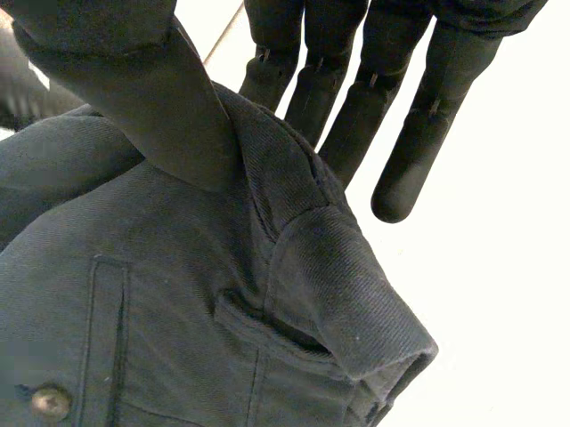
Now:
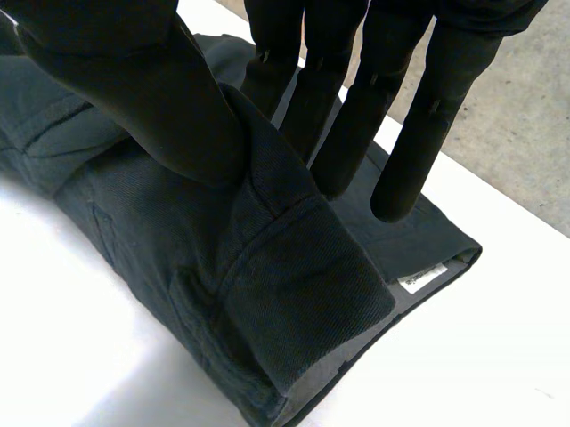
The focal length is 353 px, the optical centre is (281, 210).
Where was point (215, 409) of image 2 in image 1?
out of view
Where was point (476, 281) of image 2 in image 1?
out of view
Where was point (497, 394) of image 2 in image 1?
out of view
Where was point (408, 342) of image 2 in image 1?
out of view
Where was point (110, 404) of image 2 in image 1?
out of view
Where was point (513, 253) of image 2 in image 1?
out of view
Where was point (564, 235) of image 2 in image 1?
out of view
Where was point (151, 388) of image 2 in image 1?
out of view
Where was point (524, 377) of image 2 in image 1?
out of view
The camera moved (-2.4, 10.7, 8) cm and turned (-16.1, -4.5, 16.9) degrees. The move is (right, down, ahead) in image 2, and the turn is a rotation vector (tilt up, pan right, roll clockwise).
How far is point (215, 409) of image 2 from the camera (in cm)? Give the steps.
In image 1: out of view, so can't triangulate
Depth by eye ≈ 19.7 cm
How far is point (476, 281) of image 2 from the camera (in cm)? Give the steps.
In image 1: out of view, so can't triangulate
Depth by eye ≈ 34.1 cm
